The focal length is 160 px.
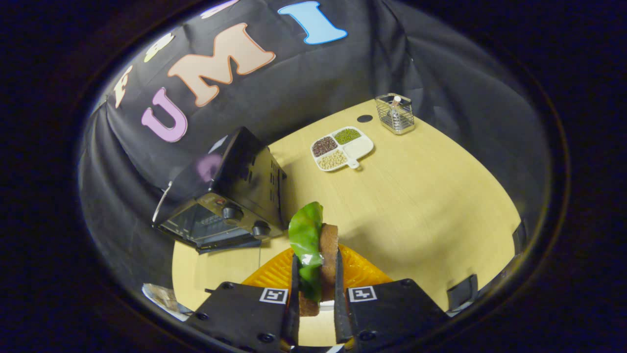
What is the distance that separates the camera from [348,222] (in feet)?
0.957

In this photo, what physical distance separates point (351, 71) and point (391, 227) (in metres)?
0.600

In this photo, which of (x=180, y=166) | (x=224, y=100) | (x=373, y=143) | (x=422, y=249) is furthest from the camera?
(x=180, y=166)

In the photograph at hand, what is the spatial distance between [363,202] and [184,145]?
2.712 feet

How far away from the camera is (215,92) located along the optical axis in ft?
1.389

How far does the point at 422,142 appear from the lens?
1.066 feet

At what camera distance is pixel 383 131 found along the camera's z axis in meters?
0.402

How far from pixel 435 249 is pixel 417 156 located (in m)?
0.234

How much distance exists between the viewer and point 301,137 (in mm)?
549

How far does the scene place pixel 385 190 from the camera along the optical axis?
11.84 inches

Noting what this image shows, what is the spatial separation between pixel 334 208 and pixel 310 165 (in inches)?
6.45

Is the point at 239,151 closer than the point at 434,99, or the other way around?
the point at 239,151

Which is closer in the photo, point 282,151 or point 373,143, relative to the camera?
point 373,143

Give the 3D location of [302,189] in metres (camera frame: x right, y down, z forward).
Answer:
(-0.036, 0.020, 0.387)

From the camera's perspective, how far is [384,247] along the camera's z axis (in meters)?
0.240

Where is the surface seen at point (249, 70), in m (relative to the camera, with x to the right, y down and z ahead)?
(-0.243, -0.456, 0.393)

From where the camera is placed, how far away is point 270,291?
0.061m

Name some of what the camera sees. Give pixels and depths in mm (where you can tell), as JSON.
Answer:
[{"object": "orange plate", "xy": [362, 274], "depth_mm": 85}, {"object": "wire holder", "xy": [395, 113]}, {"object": "black toaster oven", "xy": [230, 196], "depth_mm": 212}, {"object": "wooden table", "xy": [431, 206], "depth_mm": 243}, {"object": "white divided dish", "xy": [342, 148], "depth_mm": 410}, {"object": "food", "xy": [313, 245], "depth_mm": 113}]
